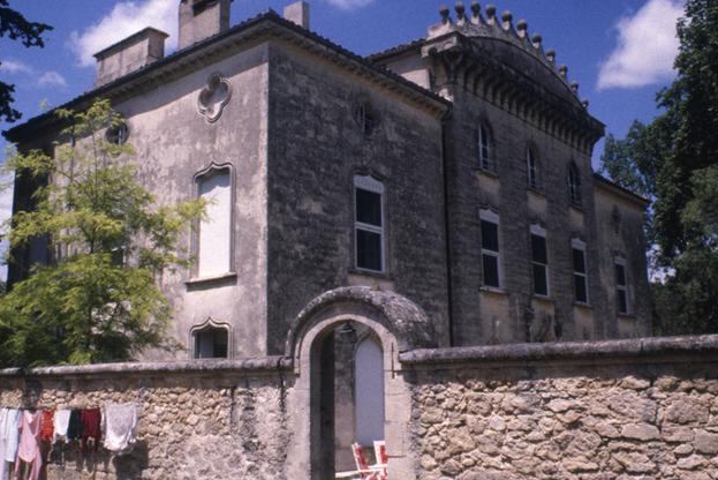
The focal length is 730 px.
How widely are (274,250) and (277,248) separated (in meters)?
0.08

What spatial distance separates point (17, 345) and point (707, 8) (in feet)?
69.5

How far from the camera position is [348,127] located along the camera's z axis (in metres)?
16.1

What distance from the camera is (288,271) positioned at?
1420 cm

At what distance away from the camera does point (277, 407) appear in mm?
9196

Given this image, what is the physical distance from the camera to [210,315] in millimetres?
14712

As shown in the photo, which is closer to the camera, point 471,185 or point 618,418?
point 618,418

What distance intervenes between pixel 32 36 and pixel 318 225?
30.6 feet

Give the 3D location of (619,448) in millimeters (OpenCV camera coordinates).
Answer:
(2381, 1901, 6812)

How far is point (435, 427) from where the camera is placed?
808 cm

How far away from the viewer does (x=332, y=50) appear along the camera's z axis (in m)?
15.6

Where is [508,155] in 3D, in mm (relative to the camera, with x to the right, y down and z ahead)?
(4276, -2424, 21027)

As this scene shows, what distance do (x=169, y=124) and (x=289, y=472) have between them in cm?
1003

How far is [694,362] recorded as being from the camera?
6.48 metres

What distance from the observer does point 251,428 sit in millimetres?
9390

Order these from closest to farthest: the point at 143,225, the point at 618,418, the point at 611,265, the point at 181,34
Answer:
the point at 618,418, the point at 143,225, the point at 181,34, the point at 611,265

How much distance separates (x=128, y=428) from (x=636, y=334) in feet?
72.4

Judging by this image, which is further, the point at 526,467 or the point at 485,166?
the point at 485,166

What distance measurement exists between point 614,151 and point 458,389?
3719cm

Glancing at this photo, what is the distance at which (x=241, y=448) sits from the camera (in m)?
9.43

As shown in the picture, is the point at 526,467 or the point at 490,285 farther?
the point at 490,285

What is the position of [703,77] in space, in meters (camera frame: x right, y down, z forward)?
(10.43, -4.91, 22.38)

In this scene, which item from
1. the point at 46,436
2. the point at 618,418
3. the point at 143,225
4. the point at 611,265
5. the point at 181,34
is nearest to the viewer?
the point at 618,418
